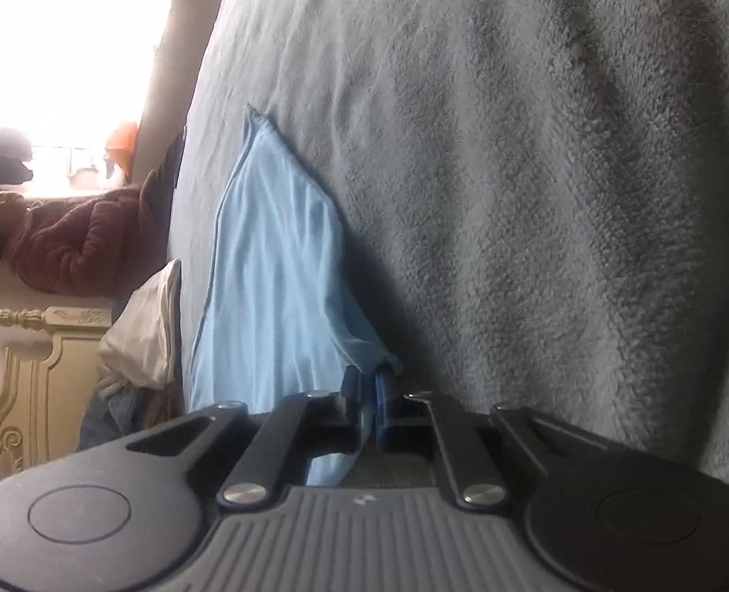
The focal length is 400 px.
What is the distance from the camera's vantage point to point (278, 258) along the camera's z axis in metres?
0.237

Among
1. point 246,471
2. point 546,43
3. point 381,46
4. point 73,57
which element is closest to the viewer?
point 246,471

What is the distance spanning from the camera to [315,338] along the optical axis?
183mm

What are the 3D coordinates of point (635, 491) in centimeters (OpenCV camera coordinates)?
(4.6, 3.3, 5.2)

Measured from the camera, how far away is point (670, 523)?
0.139ft

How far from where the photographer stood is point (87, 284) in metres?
1.001

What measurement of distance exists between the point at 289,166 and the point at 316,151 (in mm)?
23

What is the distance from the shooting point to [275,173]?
0.251 metres

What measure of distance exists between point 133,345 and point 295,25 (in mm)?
682

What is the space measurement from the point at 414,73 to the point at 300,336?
0.131 m

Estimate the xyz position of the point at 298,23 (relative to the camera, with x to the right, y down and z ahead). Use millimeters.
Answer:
(-53, -217, 266)

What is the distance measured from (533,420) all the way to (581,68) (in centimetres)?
9.0

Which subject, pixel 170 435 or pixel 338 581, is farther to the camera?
pixel 170 435

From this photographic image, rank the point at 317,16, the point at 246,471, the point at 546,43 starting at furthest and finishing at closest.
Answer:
1. the point at 317,16
2. the point at 546,43
3. the point at 246,471

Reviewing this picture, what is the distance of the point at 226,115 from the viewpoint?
0.462 meters

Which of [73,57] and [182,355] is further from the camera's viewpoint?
[73,57]

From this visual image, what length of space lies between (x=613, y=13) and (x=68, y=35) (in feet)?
8.138

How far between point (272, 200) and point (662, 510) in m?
0.253

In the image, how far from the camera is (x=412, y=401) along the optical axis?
105mm

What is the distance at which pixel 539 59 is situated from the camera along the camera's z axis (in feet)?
0.305

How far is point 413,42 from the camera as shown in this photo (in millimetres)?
142

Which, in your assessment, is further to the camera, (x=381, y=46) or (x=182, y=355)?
(x=182, y=355)

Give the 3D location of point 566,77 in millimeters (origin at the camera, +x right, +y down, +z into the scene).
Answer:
(54, -59, 87)
